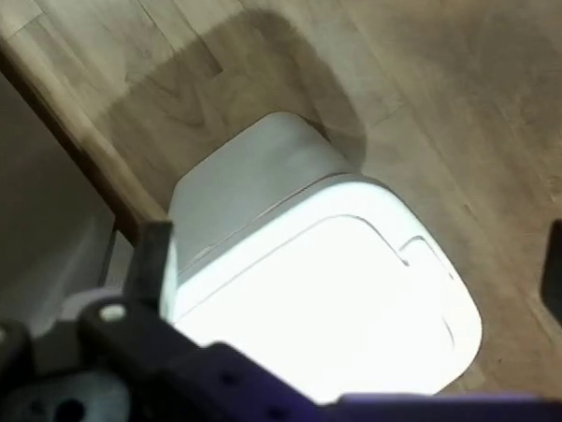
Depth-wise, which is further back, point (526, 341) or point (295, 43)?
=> point (526, 341)
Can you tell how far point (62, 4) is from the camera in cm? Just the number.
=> 121
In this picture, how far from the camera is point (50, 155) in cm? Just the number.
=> 115
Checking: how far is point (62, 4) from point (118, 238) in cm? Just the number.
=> 44
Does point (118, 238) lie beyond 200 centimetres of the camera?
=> No.
